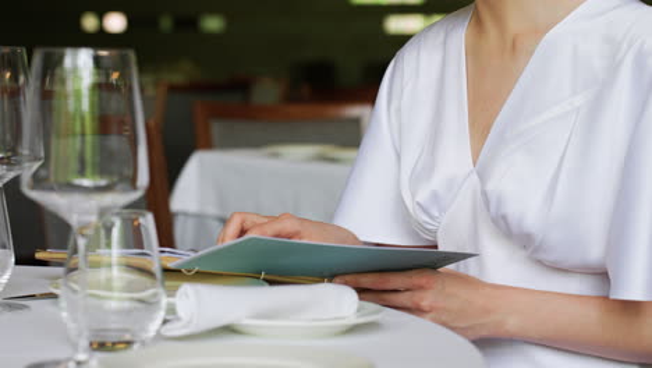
### Could you estimate how far the blouse sleeve seen at (379,176) is from the camera? (in metres)
2.03

### I want to know how far the white plate seen at (308,325) is from the camera. (in metres)
1.40

### I want to know how far the folded napkin seen at (257,304) is from the camera. (in metres)
1.40

### How far off is the spot at (396,117) from whoever took this picture? (in metres)
2.04

